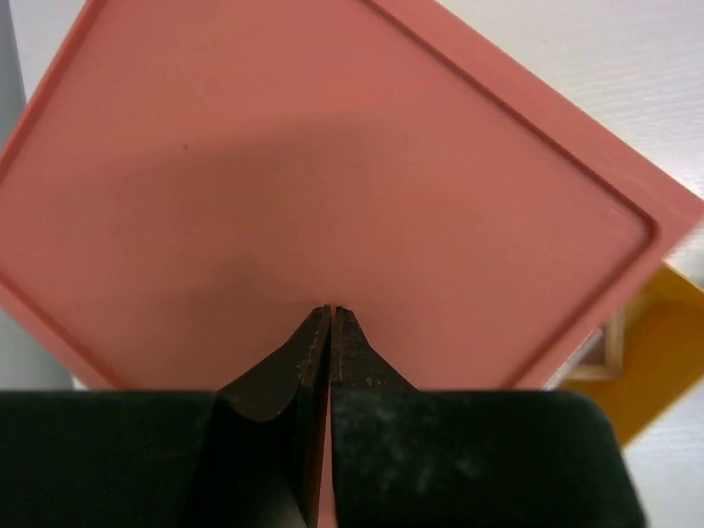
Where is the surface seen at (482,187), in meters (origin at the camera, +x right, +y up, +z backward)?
(0.042, 0.024, -0.142)

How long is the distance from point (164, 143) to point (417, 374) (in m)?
0.125

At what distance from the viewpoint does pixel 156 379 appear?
7.08 inches

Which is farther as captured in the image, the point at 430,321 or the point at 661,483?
the point at 661,483

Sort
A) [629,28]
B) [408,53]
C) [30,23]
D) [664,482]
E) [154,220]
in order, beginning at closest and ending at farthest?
1. [408,53]
2. [154,220]
3. [629,28]
4. [664,482]
5. [30,23]

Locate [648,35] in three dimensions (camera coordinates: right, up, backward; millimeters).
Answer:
(169, 130, -250)

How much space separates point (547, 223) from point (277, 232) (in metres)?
0.091

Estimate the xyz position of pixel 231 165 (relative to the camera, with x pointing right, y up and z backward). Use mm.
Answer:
(-44, 36, -161)

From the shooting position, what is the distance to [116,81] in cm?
16.6

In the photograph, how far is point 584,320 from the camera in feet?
0.463

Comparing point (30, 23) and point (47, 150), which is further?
point (30, 23)

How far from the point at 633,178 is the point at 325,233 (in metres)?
0.097

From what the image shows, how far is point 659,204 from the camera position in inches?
5.08

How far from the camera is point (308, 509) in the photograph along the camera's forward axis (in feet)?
0.250

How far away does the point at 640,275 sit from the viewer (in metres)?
0.134

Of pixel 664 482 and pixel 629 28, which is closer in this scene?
pixel 629 28

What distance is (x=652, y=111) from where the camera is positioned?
253 millimetres

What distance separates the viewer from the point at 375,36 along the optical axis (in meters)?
0.143

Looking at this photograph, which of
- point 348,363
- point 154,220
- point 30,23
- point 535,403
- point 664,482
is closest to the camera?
point 535,403

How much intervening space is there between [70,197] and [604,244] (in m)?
0.194

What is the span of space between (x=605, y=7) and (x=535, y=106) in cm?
18.2

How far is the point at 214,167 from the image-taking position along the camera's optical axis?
0.532 feet

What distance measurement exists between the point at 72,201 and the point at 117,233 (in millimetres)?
24
